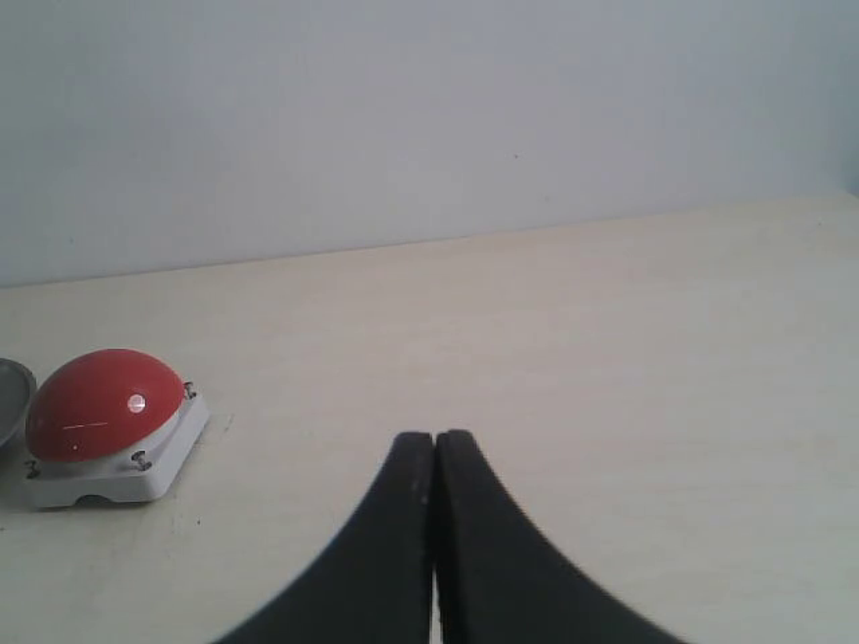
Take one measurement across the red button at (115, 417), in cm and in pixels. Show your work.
True size ≈ 9.2 cm
Edge pixels: (112, 349), (121, 503)
Size in pixels = sqrt((121 - 112)^2 + (503 - 349)^2) = 154 px
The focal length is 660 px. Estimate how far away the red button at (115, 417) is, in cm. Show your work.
Depth = focal length * true size / size in pixels = 660 * 9.2 / 154 = 39.4 cm
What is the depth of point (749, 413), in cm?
40.2
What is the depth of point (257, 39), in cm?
56.4
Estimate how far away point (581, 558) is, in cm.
32.5
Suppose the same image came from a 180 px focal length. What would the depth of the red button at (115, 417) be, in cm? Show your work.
Depth = focal length * true size / size in pixels = 180 * 9.2 / 154 = 10.8 cm
